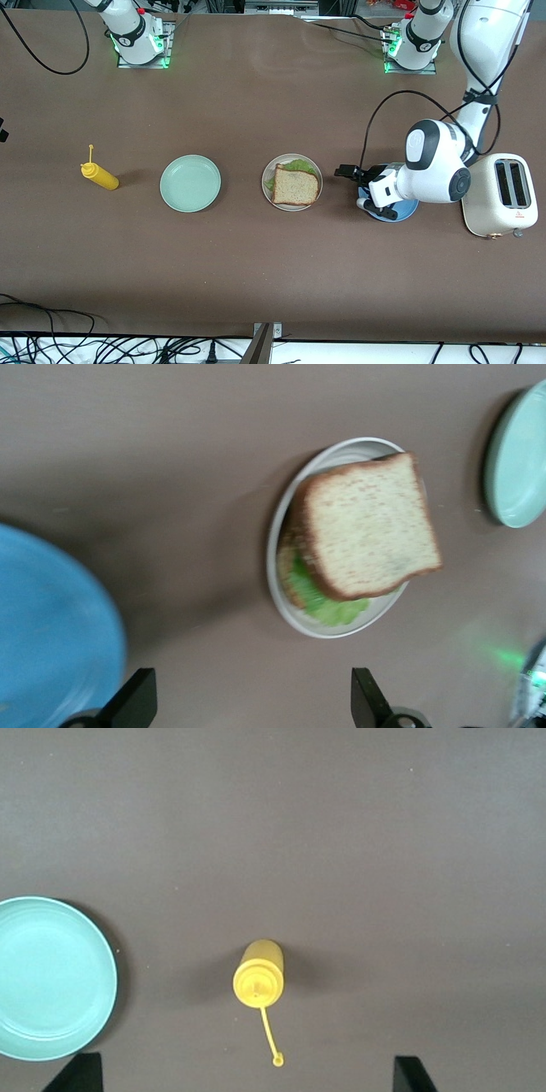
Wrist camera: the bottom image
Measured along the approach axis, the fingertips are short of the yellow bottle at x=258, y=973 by 29 centimeters.
